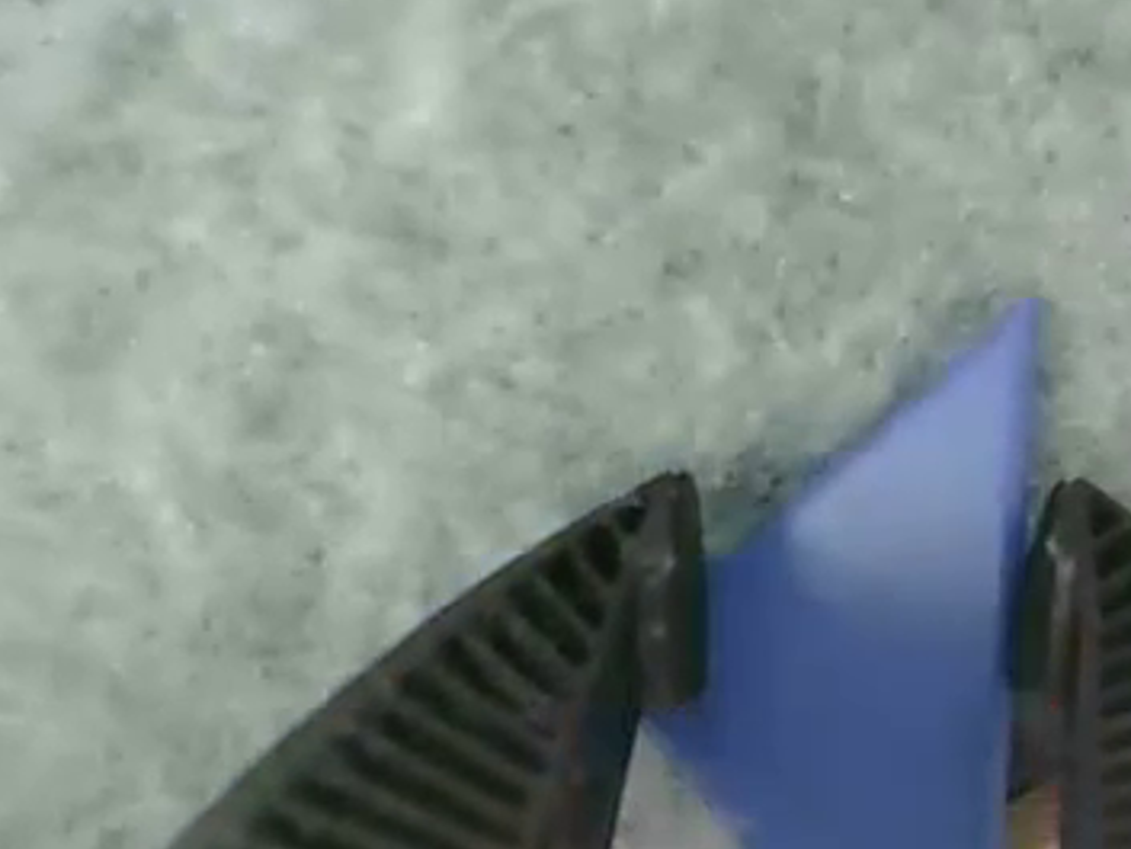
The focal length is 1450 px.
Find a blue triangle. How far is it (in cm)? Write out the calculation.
Position in the image: (847, 728)
Edges: (710, 665), (1004, 686)
Size in the image = √((1004 - 710)² + (686 - 665)²) = 295 px
True size ≈ 2.5 cm
Depth = focal length × true size / size in the image = 1450 × 2.5 / 295 = 12.3 cm
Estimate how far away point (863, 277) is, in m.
0.14
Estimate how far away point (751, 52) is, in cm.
14.1
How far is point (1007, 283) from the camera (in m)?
0.14
